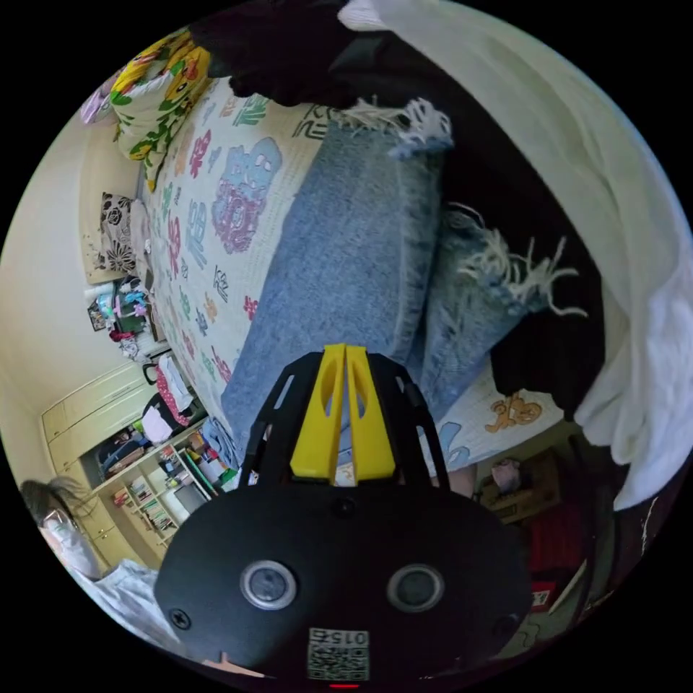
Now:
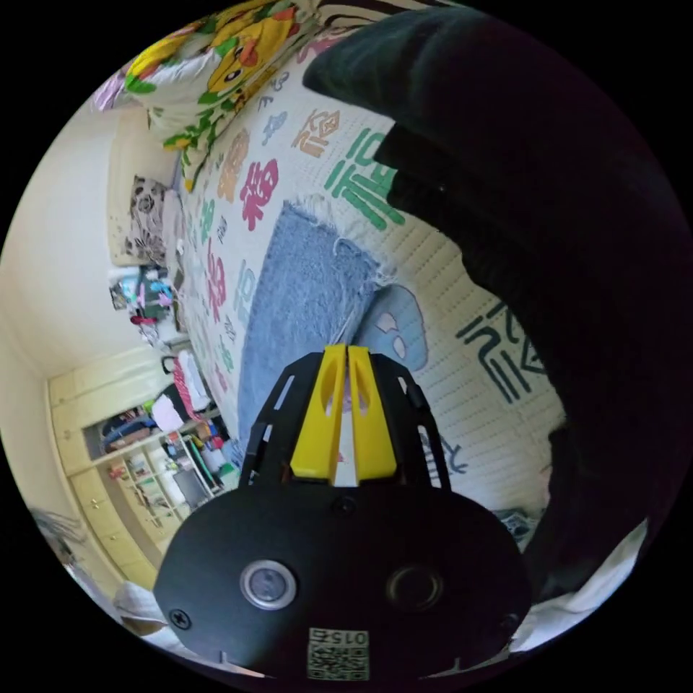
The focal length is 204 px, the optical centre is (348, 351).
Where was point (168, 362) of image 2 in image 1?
[150, 370]
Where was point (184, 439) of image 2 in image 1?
[179, 453]
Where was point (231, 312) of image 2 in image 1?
[184, 251]
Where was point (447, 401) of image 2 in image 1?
[300, 170]
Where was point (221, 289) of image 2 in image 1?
[178, 240]
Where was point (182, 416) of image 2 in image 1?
[170, 424]
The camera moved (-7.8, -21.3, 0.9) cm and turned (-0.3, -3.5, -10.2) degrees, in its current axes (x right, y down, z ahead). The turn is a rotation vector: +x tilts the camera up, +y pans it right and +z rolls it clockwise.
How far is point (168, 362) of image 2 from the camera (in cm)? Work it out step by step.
In image 1: (150, 370)
Lens distortion: too large to triangulate
Depth ≈ 127.2 cm
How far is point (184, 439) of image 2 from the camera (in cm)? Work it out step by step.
In image 1: (179, 453)
Lens distortion: too large to triangulate
Depth ≈ 164.4 cm
